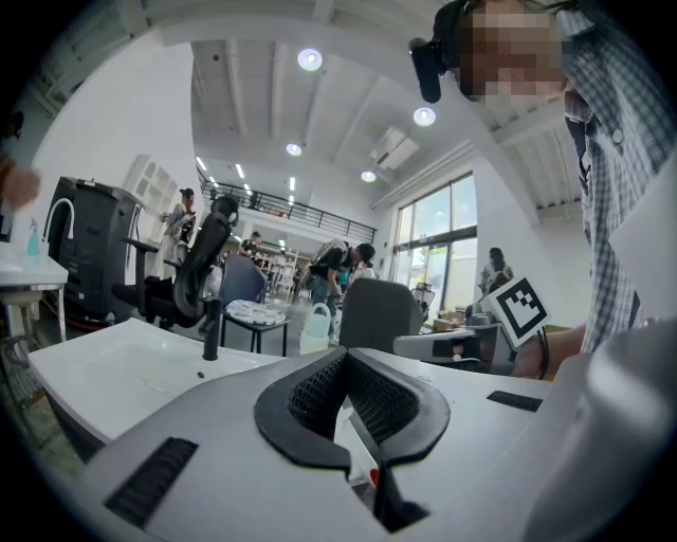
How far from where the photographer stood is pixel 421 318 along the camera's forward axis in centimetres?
73.7

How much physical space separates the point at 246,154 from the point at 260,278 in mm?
6226

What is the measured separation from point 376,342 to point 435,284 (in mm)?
3948

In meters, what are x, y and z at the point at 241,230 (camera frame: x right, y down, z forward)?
(-3.615, -1.376, 5.045)

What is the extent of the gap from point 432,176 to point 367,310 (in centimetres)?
517.9

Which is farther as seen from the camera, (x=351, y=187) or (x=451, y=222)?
(x=351, y=187)

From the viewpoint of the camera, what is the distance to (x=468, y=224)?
128.18 inches

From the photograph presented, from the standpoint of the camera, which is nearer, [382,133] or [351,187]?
[382,133]

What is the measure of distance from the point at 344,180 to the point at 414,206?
2.848 meters

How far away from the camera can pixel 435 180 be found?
13.191 feet

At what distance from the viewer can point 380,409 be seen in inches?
2.78

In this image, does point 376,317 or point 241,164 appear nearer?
point 376,317

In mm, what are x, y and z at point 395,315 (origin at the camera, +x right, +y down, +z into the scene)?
(239, 219, 712)

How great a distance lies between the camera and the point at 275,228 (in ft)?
17.668

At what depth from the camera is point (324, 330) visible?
1.414 feet

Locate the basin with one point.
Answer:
(126, 364)

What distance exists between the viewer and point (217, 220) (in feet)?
2.410

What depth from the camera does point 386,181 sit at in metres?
5.468
